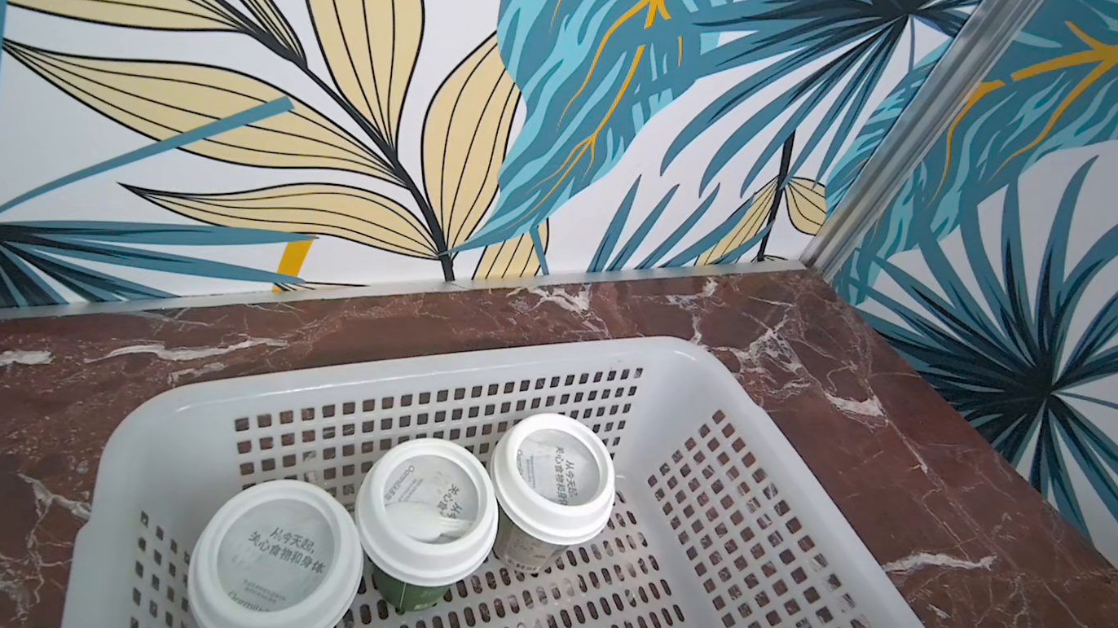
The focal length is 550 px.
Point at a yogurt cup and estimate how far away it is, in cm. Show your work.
Location: (552, 471)
Edges: (496, 495), (614, 490)
Span in pixels = √((614 − 496)² + (495 − 490)²) = 118 px
Real span ≈ 6.4 cm
Distance from the camera = focal length × real span ÷ span in pixels = 550 × 6.4 ÷ 118 = 29.8 cm
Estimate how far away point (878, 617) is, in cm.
27.2
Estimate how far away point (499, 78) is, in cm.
43.6
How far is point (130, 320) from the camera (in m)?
0.41
